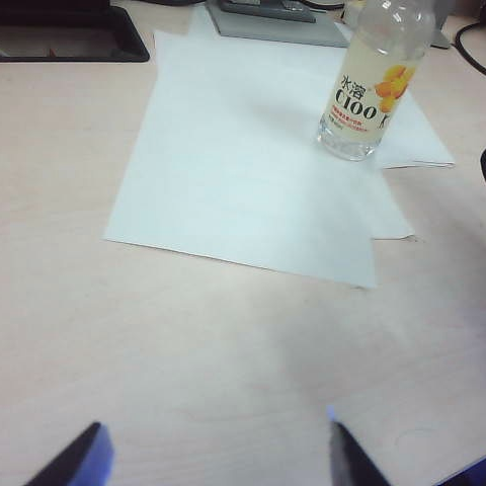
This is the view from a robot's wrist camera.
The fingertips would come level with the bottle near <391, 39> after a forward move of 13.5 in.
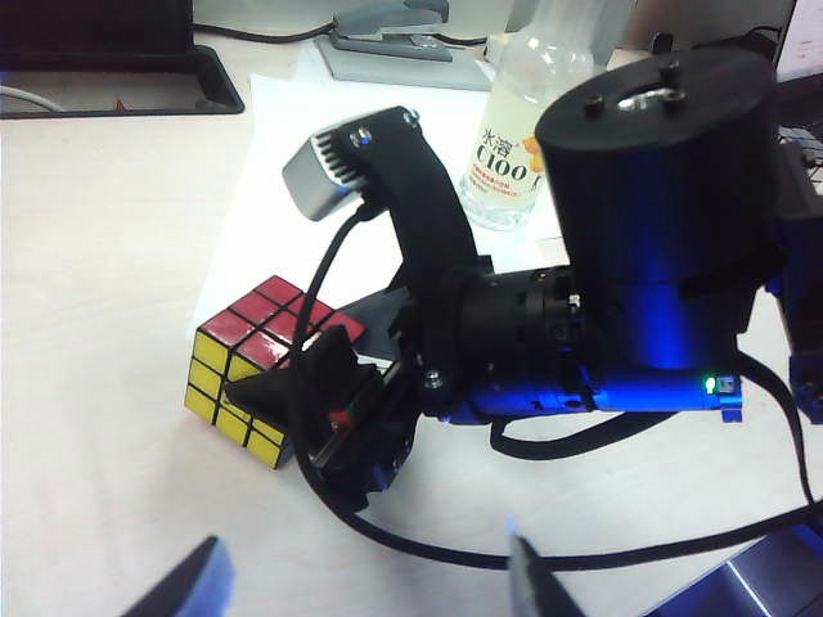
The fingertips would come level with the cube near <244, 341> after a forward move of 6.1 in.
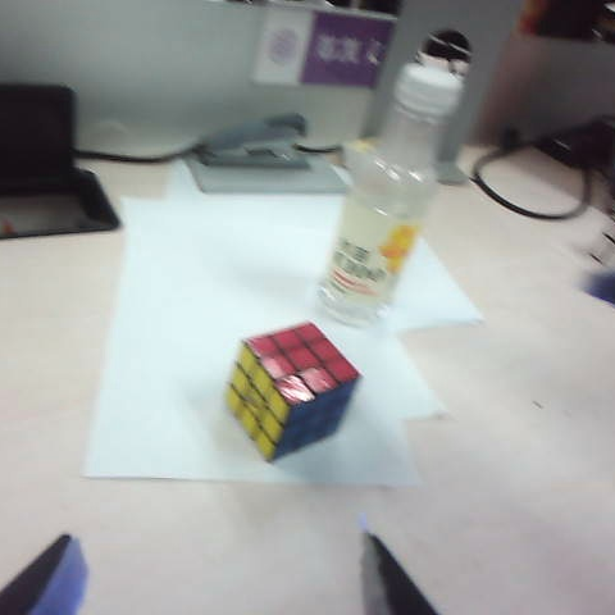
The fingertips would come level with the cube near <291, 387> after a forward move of 8.4 in.
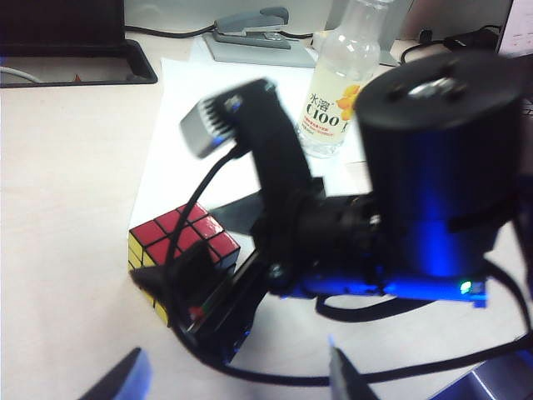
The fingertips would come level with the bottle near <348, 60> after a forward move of 13.8 in.
